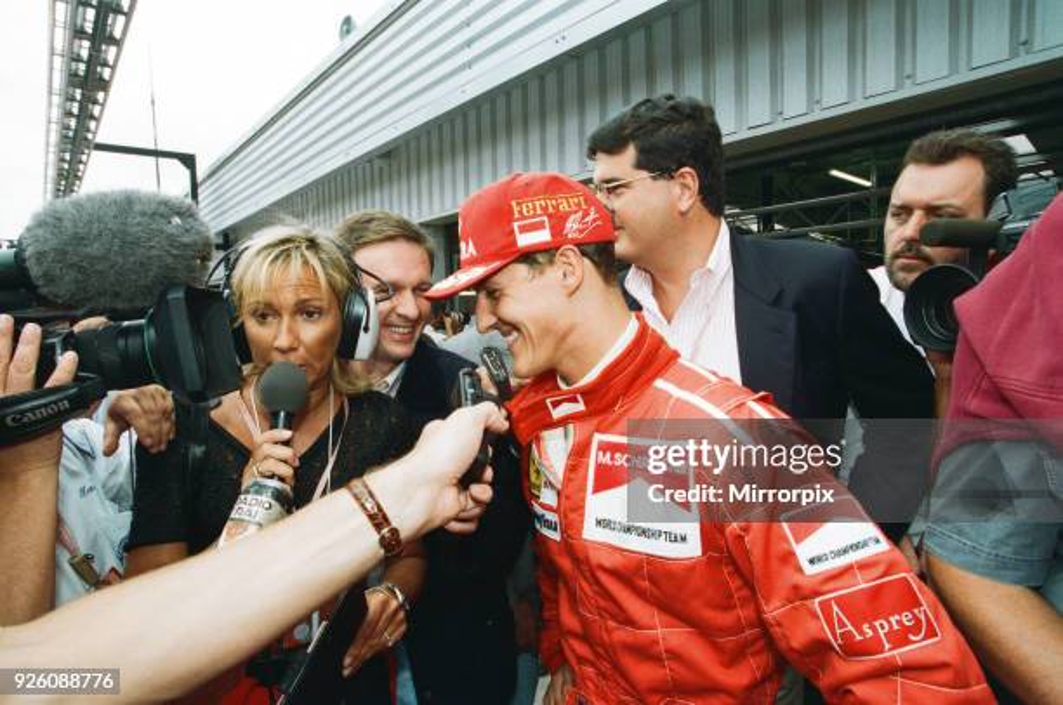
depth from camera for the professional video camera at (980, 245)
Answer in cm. 76.2
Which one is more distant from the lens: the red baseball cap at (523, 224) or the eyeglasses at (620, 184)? eyeglasses
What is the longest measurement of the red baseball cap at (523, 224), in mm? 244
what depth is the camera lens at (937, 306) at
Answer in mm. 802
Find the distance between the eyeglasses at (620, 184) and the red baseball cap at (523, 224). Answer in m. 0.401
